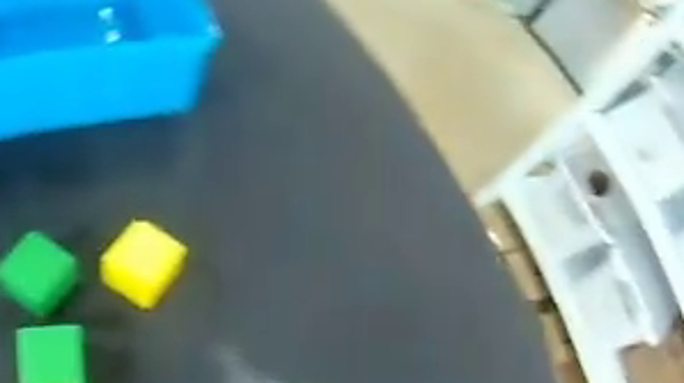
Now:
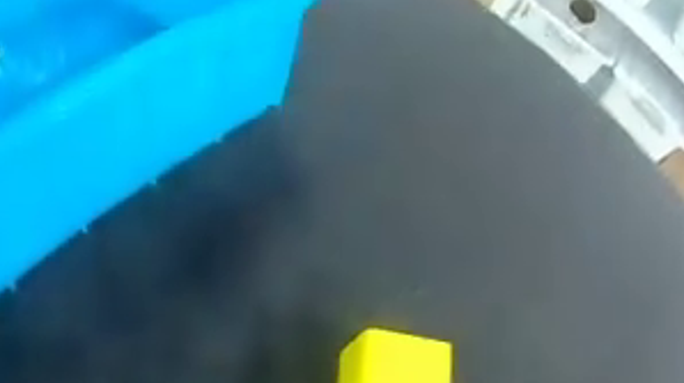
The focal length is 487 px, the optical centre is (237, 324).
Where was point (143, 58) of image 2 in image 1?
[85, 53]
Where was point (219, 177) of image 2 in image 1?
[116, 136]
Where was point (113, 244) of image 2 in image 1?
[43, 146]
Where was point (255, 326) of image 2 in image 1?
[86, 210]
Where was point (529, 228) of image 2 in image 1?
[301, 237]
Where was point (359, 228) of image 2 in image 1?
[175, 189]
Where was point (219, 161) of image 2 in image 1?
[122, 128]
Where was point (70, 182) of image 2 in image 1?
[33, 102]
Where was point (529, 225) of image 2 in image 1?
[302, 235]
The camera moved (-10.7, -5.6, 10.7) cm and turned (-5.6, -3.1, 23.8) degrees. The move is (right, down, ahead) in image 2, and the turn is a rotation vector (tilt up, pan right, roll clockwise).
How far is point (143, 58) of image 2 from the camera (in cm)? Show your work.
Same point in image 1: (85, 53)
Lens distortion: too large to triangulate
Estimated depth ≈ 12.0 cm
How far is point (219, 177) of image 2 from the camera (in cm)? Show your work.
Same point in image 1: (116, 136)
Lens distortion: too large to triangulate
Estimated depth ≈ 18.5 cm
